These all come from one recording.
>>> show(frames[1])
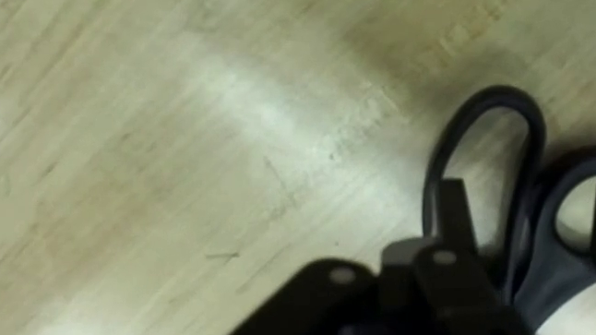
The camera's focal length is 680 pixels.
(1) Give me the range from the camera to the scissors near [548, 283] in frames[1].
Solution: Approximately 19.8 cm
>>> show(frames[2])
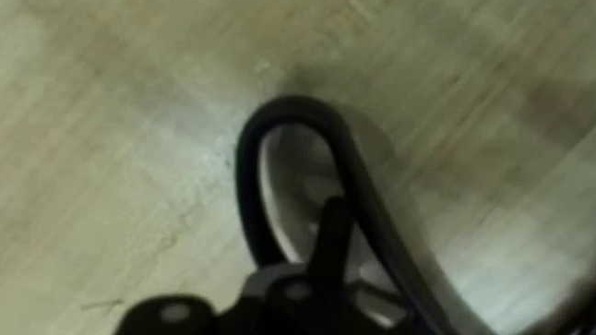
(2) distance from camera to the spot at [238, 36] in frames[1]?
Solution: Approximately 20.1 cm
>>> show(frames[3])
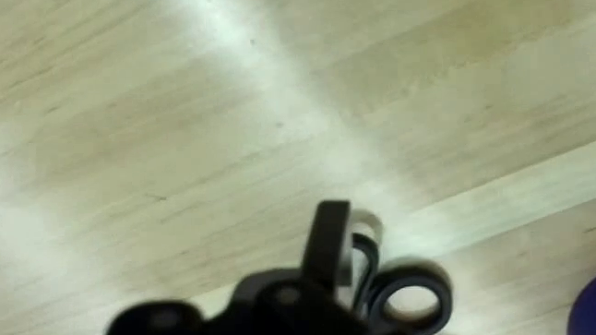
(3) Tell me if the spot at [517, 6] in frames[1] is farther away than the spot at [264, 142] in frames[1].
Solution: No
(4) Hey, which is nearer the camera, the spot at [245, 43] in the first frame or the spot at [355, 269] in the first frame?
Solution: The spot at [355, 269] in the first frame
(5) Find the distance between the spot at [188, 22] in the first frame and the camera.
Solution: Approximately 20.3 cm
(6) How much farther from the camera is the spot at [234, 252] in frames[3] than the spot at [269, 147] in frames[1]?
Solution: 13.4 cm
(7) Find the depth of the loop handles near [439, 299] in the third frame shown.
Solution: Approximately 32.4 cm
